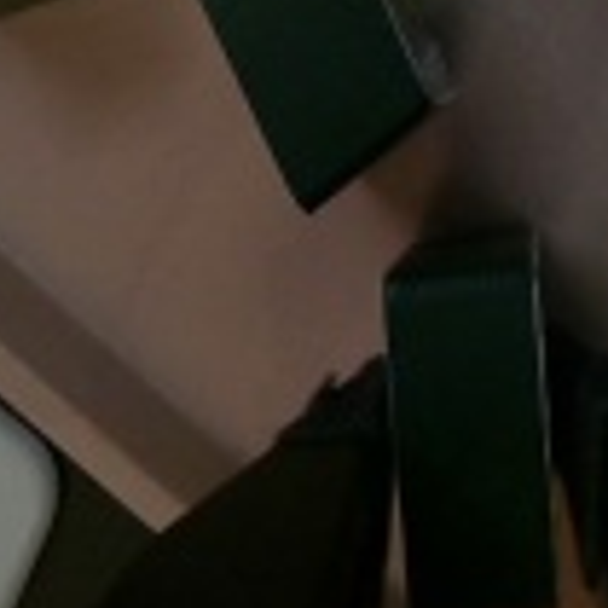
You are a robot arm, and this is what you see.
1. How far does the camera sit from point 165,576? Answer in a sentence.
The depth is 8.7 cm.
2. Point 414,263 to point 442,327, how far? Tell me briefly.
About 1.4 cm, straight-line.
3. Work out which of point 442,327 and point 483,95 is closer to the camera. Answer in a sentence.
Point 442,327 is closer to the camera.
4. Point 338,14 is how far from point 26,101? Answer in a sentence.
The distance is about 7.3 cm.
